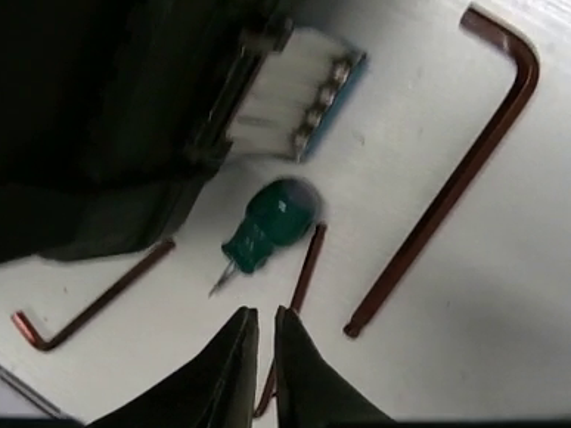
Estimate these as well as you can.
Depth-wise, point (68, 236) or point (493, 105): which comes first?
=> Point (68, 236)
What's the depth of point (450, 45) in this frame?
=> 11.0 in
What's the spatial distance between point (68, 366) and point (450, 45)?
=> 13.5 in
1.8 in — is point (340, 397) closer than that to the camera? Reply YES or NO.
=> NO
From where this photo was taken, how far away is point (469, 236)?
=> 11.6 in
